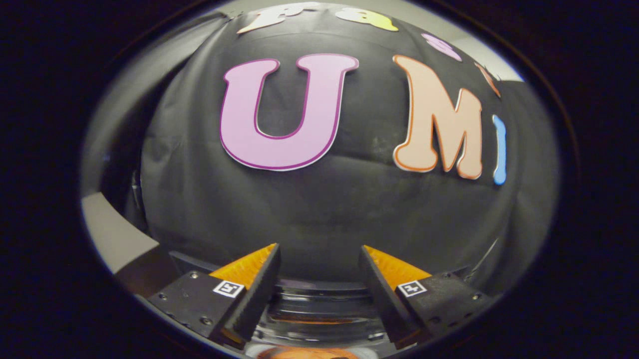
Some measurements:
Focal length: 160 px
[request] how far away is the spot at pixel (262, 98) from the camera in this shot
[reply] roughly 30.5 cm
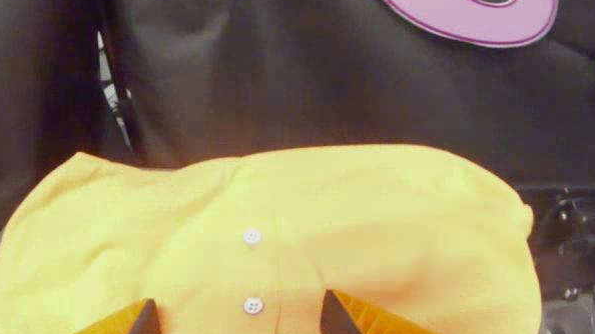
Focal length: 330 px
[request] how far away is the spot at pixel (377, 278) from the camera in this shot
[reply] roughly 14.9 cm
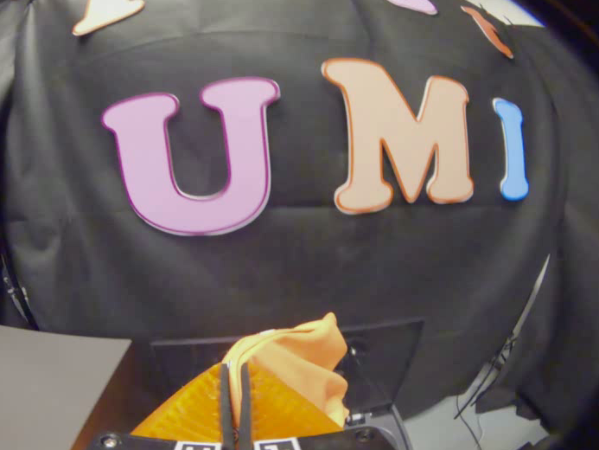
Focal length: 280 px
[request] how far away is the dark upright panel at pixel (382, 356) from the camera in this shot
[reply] roughly 33.8 cm
